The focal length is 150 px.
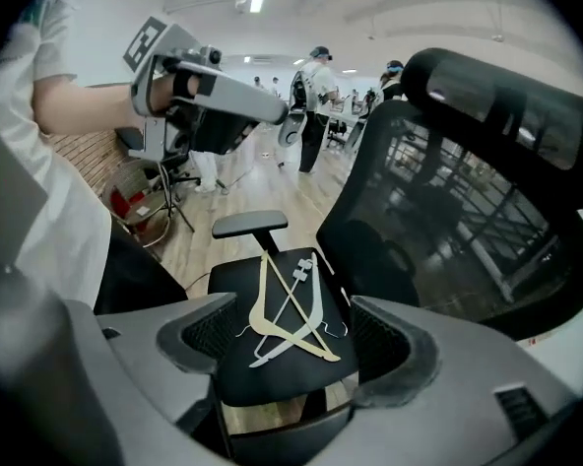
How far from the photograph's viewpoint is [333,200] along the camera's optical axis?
1.664 meters

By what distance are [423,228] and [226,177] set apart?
2.132 m

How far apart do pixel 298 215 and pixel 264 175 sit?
88.3 cm

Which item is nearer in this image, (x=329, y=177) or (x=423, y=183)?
(x=423, y=183)

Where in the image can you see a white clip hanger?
[299,275]

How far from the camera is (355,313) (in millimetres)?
83

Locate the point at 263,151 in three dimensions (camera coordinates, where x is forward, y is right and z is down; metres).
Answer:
(2.492, -0.519, -1.499)

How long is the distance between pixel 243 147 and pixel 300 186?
5.626 feet

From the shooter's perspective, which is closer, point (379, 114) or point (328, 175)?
point (379, 114)

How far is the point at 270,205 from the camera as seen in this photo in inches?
61.11

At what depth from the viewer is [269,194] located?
1678mm

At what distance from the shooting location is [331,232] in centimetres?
46.7

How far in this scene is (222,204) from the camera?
1.523m

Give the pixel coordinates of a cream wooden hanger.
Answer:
(262,324)

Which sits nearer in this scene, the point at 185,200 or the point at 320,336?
the point at 320,336

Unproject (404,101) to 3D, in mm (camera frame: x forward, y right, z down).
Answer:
(211, 252, -286)

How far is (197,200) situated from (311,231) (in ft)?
4.407

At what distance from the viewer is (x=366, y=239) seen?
1.161 feet

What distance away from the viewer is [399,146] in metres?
0.255
